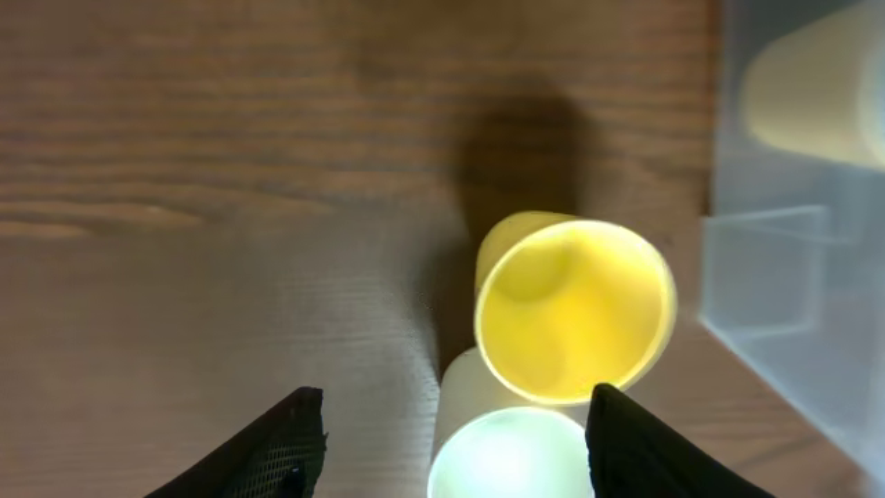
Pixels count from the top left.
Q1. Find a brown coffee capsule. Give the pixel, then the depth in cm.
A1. There isn't a brown coffee capsule in this view.

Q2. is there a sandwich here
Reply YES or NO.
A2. NO

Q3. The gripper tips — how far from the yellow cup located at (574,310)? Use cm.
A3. about 15.1 centimetres

